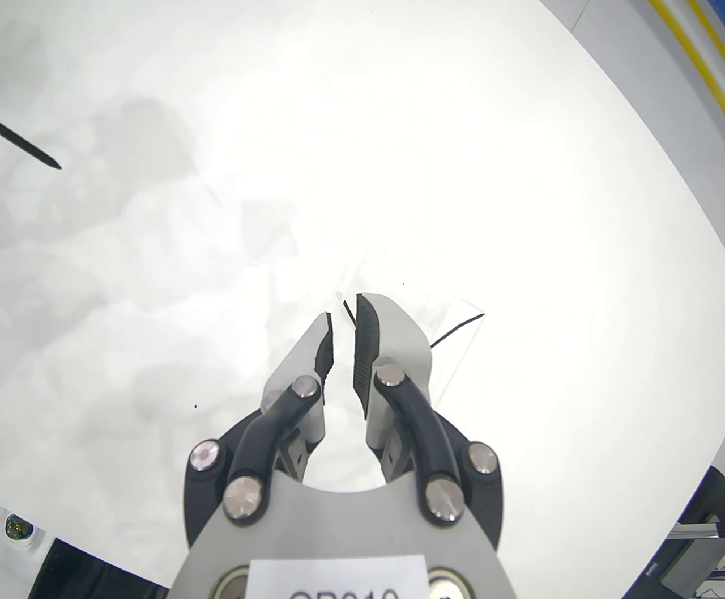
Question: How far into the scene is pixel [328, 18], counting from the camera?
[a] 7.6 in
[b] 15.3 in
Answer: a

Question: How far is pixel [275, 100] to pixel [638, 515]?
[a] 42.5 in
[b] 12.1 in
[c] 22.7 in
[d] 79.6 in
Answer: c

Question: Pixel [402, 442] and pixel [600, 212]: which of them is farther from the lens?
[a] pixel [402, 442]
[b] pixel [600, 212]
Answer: b

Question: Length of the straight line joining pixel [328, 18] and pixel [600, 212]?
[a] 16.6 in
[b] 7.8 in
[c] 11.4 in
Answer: c

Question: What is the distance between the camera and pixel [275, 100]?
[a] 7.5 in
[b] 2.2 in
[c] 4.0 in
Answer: a

